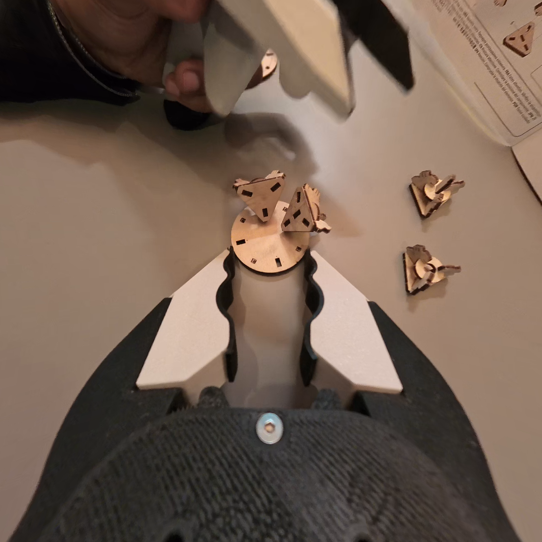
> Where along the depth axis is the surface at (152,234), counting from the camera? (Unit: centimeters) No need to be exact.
About 16 cm
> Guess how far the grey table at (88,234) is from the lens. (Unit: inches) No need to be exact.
About 6 in
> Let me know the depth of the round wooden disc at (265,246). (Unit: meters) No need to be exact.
About 0.15 m
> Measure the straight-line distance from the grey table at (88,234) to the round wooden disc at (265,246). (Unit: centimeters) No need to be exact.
About 13 cm
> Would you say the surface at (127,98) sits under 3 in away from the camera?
No
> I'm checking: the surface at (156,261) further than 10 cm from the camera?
Yes
